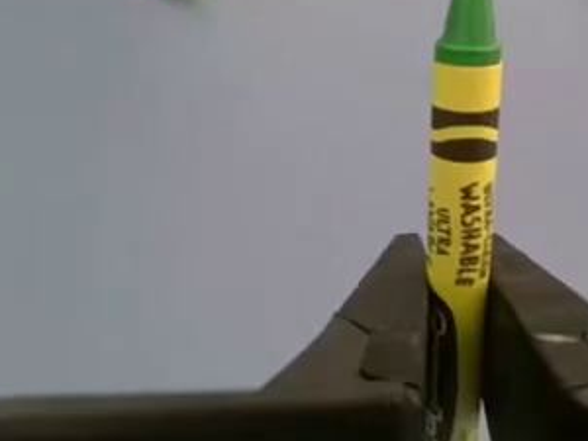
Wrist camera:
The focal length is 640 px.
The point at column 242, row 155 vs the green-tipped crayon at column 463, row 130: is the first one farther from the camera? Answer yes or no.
yes
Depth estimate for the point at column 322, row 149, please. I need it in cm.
The point at column 322, row 149 sits about 34.5 cm away.
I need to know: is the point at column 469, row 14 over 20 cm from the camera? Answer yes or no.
no
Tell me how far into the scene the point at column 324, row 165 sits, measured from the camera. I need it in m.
0.341 m or so.
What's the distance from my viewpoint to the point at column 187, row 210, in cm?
Its depth is about 31.4 cm.
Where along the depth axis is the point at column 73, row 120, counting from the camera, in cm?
32.2 cm from the camera.
